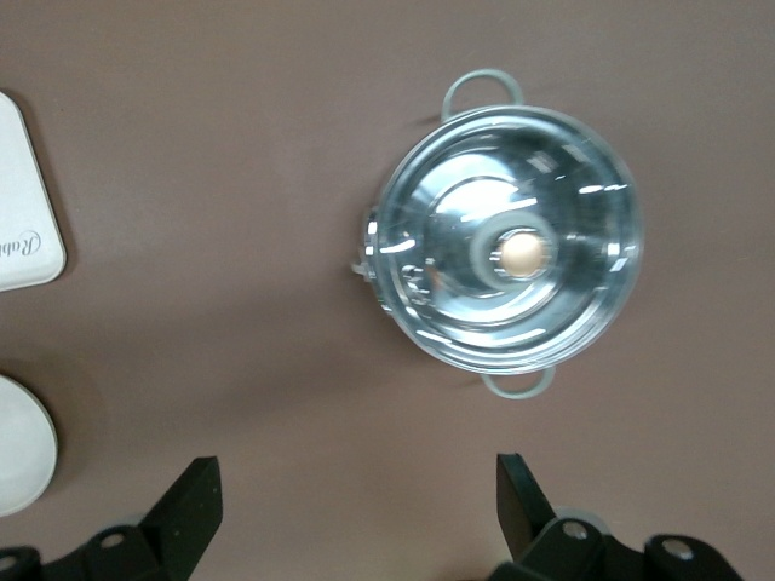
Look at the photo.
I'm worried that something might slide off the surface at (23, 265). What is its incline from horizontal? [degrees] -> Approx. 1 deg.
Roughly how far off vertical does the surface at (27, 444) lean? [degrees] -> Approx. 89 deg.
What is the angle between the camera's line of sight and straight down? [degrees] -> Approx. 10 deg.
